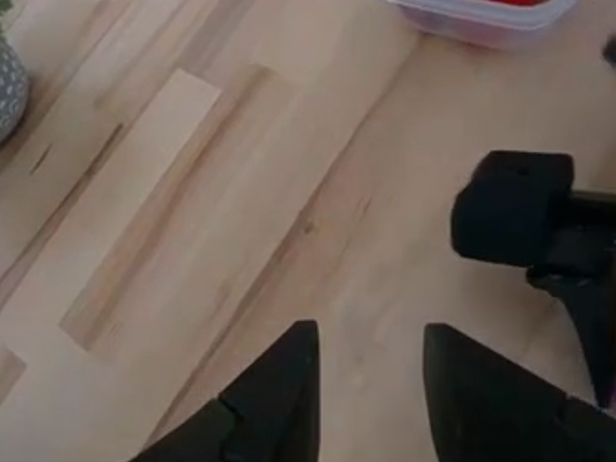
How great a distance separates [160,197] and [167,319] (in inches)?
3.05

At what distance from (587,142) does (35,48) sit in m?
0.38

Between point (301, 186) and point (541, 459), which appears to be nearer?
point (541, 459)

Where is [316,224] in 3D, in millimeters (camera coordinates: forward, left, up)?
(334, -5, 3)

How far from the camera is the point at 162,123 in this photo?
0.38 metres

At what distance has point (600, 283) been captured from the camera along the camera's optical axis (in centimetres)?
23.0

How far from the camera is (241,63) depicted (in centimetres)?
38.4

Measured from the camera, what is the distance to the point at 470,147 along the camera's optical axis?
1.072ft

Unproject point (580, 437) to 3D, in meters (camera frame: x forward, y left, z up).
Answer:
(0.063, -0.030, -0.023)

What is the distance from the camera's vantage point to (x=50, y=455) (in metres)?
0.33

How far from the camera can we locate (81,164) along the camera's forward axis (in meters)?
0.39

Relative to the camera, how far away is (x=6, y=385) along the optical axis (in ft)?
1.14

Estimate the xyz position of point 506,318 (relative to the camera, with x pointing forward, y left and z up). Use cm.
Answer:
(29.2, -9.9, -4.3)

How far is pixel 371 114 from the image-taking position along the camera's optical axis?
349mm

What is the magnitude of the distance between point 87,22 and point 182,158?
14.3 cm

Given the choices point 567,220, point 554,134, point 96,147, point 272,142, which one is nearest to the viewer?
point 567,220

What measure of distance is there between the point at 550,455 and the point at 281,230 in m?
0.28

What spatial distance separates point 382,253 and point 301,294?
49mm

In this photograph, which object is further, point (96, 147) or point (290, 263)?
point (96, 147)

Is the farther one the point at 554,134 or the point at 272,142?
the point at 272,142

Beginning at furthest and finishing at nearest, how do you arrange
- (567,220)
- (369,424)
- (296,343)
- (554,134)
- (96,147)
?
(96,147) → (554,134) → (369,424) → (567,220) → (296,343)

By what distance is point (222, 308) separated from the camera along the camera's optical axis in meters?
0.33

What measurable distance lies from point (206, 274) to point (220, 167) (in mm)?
67
